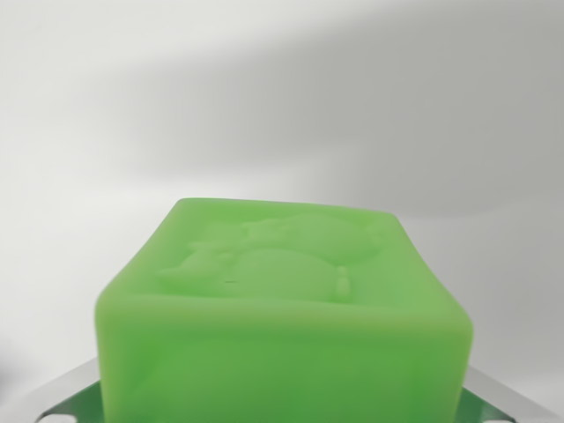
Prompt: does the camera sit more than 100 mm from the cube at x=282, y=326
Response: No

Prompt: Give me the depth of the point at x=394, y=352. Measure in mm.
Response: 68 mm

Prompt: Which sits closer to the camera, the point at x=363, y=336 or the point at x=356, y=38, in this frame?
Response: The point at x=363, y=336

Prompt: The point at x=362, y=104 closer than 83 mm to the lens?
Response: No

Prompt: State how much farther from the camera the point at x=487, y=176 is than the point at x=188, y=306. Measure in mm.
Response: 124 mm

